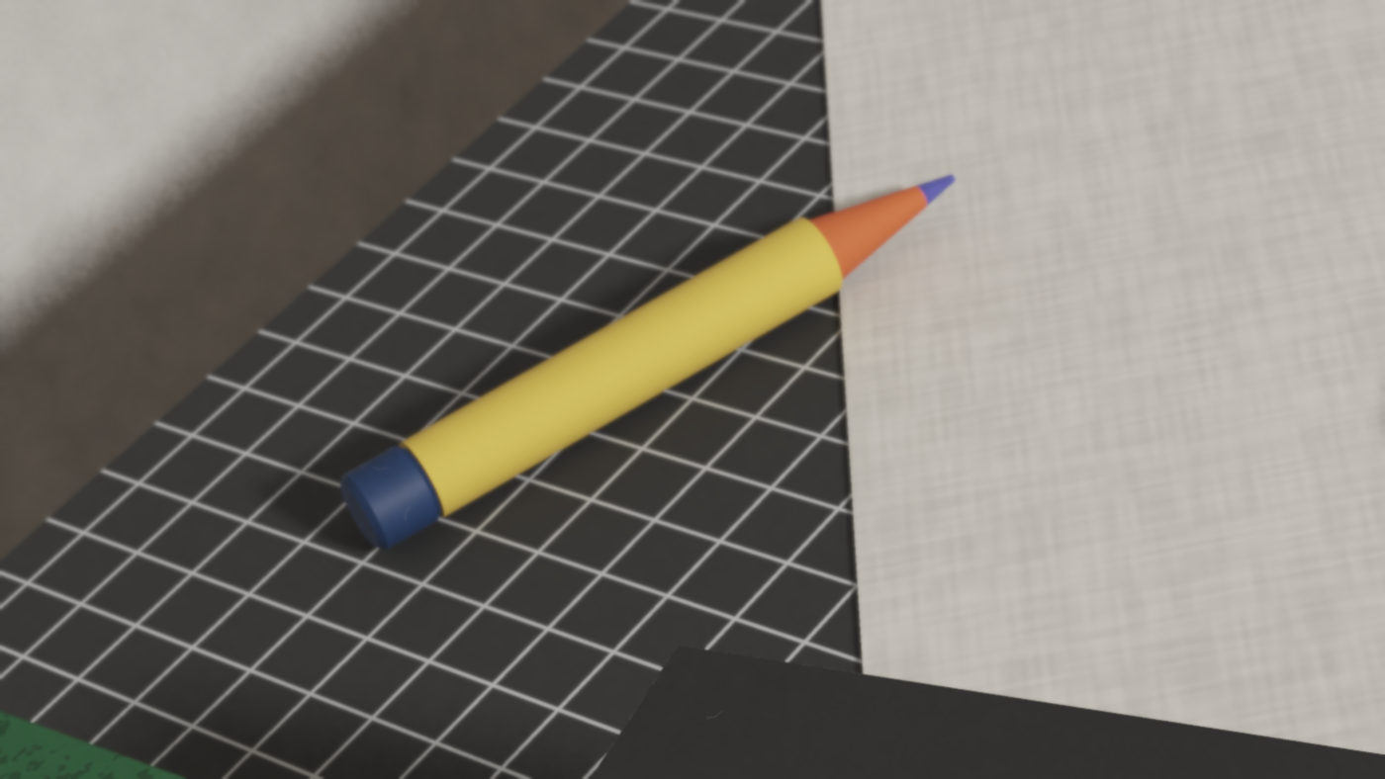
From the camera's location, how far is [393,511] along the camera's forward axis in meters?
0.529

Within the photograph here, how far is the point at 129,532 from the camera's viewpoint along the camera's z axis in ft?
1.831

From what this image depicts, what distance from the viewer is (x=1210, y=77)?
57.9cm

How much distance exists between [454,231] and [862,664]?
0.467 feet

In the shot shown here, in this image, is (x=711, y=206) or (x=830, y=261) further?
(x=711, y=206)

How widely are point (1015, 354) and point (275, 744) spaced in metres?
0.123

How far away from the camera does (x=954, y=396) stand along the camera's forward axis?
531 millimetres

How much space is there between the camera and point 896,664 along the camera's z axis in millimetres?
488

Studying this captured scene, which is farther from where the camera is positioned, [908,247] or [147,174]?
[147,174]

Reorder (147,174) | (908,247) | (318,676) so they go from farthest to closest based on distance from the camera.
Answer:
(147,174)
(908,247)
(318,676)

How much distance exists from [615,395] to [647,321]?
0.041 ft

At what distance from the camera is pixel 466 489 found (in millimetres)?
534

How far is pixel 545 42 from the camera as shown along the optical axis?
887 mm

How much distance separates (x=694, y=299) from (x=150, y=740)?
10.5cm

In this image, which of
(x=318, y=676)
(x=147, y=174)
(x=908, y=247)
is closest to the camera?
(x=318, y=676)

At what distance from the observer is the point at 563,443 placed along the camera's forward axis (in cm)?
54.0

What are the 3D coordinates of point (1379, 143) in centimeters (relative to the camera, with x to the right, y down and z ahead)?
(10.5, -3.8, 55.3)

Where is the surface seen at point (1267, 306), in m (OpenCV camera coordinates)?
(0.084, -0.012, 0.529)

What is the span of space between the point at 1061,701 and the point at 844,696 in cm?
8.8

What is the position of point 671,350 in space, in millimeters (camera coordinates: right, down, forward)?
(-3, -6, 542)

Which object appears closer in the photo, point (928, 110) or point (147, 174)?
point (928, 110)

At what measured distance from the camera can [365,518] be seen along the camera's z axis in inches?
20.89

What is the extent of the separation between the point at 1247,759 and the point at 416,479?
0.621ft
